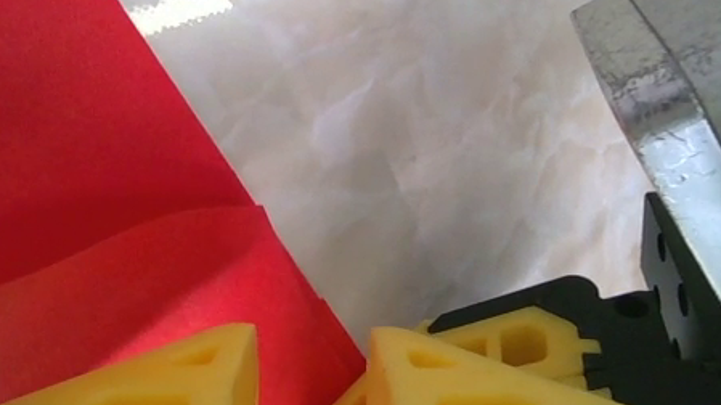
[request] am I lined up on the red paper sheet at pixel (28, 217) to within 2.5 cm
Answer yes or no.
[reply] no
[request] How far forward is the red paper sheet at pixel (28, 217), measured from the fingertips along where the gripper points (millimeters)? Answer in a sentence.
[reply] In the gripper's forward direction, the gap from the tips to the red paper sheet at pixel (28, 217) measures 16 mm.
